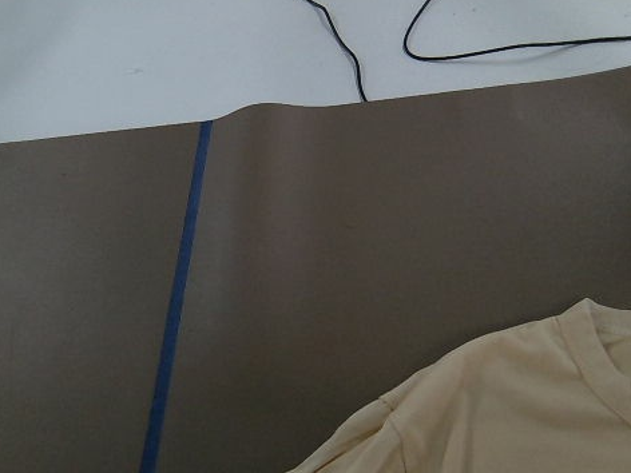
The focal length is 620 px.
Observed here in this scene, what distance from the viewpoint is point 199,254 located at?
0.44m

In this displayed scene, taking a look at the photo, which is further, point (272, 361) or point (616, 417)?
point (272, 361)

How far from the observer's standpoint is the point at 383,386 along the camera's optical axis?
1.204 feet

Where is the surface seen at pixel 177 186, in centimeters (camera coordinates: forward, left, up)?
(48.3, 10.9, 4.0)

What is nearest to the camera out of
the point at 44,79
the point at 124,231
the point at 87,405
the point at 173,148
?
the point at 87,405

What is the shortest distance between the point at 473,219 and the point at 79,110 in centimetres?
50.5

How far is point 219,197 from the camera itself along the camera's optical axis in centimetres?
46.9

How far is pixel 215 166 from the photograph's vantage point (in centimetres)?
48.7

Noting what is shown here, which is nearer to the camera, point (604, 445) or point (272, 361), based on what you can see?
point (604, 445)

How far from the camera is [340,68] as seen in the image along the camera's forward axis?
2.214 ft

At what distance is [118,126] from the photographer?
69.0cm

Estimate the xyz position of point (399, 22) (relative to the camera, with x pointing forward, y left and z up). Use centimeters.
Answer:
(69.9, -9.1, 23.7)

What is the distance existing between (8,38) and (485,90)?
66.8 centimetres

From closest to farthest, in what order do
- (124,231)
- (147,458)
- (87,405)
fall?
(147,458) < (87,405) < (124,231)

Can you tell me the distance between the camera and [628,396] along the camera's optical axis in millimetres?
339

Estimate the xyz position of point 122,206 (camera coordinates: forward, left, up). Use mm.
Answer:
(483, 153, 24)

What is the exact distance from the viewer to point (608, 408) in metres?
0.34

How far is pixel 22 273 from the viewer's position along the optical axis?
0.46 meters

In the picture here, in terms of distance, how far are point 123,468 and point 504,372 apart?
0.762 feet

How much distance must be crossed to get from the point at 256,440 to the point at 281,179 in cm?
19.5

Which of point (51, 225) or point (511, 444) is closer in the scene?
point (511, 444)

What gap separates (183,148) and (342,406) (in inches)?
10.03

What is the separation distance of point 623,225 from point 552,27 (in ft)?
1.09
